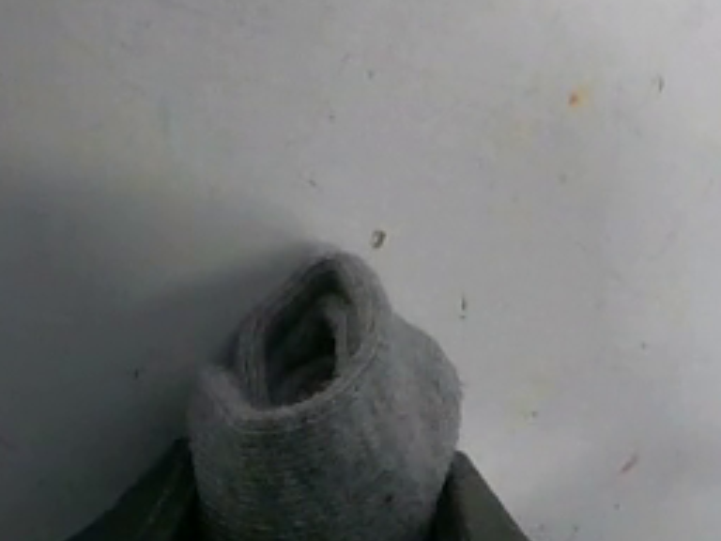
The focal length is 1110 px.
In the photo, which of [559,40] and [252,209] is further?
[559,40]

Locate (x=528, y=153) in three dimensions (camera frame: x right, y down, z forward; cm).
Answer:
(2.7, -1.8, 17.8)

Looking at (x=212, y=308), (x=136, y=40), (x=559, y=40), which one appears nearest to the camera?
(x=136, y=40)

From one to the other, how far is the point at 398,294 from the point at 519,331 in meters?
0.03

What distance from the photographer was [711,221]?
8.72 inches

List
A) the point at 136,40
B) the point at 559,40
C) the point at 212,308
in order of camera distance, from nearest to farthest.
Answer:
1. the point at 136,40
2. the point at 212,308
3. the point at 559,40

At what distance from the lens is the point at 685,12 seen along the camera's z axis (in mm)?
191

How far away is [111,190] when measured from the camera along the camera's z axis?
0.432ft

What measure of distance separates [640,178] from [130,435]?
0.10 m

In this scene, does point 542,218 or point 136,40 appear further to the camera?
point 542,218

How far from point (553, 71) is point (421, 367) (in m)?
0.06

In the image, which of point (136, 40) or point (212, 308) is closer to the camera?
point (136, 40)

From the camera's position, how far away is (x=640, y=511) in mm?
248

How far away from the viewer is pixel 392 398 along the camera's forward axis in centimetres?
13.0

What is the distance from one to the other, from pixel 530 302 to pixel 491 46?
49 mm

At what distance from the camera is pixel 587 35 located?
0.579 ft

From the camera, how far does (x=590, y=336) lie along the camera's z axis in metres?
0.21

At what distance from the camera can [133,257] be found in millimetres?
137

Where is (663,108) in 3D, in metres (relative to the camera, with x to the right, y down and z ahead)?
(0.054, -0.028, 0.197)

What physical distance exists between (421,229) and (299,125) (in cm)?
3.1

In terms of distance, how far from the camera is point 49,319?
0.434 ft

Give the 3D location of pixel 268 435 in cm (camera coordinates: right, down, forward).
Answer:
(-1.0, 1.9, 12.3)
